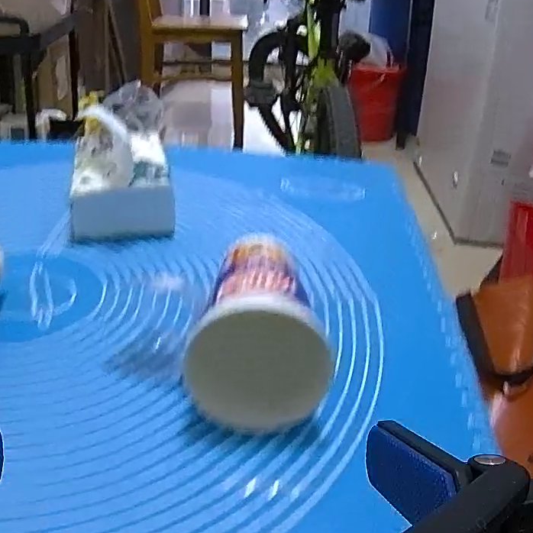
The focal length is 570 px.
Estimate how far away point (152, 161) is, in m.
0.493
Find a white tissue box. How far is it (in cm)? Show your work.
Position in the image: (141, 208)
Opposite edges: (70, 191), (171, 184)
Apparent span = √((171 − 70)² + (191 − 184)²) = 101 px
Actual span ≈ 8.4 cm
Distance from the camera = focal length × actual span / apparent span = 570 × 8.4 / 101 = 47.4 cm
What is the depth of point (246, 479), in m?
0.280
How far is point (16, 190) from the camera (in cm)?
57.7
